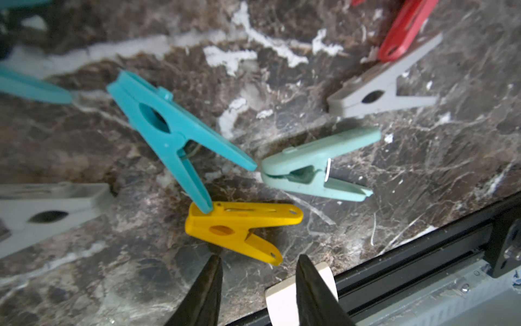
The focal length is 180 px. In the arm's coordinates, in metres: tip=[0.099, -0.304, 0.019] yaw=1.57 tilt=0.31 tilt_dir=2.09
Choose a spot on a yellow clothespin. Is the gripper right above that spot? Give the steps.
Yellow clothespin: pixel (233, 225)
Going straight down, the gripper lands at: (258, 266)
Gap right in the picture ~ -0.012 m
Gap up in the picture ~ 0.027 m
Picture right, in the arm's axes = (cos(yaw), sin(yaw)) = (cos(1.57), sin(1.57)) = (0.001, 1.000)
Picture up, in the arm's axes = (-sin(yaw), cos(yaw)) = (-1.000, 0.001)
Move = gap right * picture right + gap up * picture up = -0.012 * (0.001, 1.000) + 0.027 * (-1.000, 0.001) = (-0.027, -0.012) m
New position = tip + move = (0.099, -0.304) + (-0.027, -0.012) = (0.072, -0.316) m
Distance to move = sqrt((-0.027)**2 + (-0.012)**2) = 0.030 m
Lined up (within 0.02 m)? 0.030 >= 0.02, so no
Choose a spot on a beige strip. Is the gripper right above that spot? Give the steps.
Beige strip: pixel (283, 302)
Going straight down, the gripper lands at: (258, 266)
Gap right in the picture ~ 0.019 m
Gap up in the picture ~ -0.042 m
Picture right, in the arm's axes = (cos(yaw), sin(yaw)) = (cos(1.57), sin(1.57)) = (0.001, 1.000)
Picture up, in the arm's axes = (-sin(yaw), cos(yaw)) = (-1.000, 0.001)
Move = gap right * picture right + gap up * picture up = 0.019 * (0.001, 1.000) + (-0.042) * (-1.000, 0.001) = (0.042, 0.019) m
New position = tip + move = (0.099, -0.304) + (0.042, 0.019) = (0.141, -0.285) m
Distance to move = sqrt(0.042**2 + 0.019**2) = 0.046 m
Lined up (within 0.02 m)? 0.046 >= 0.02, so no
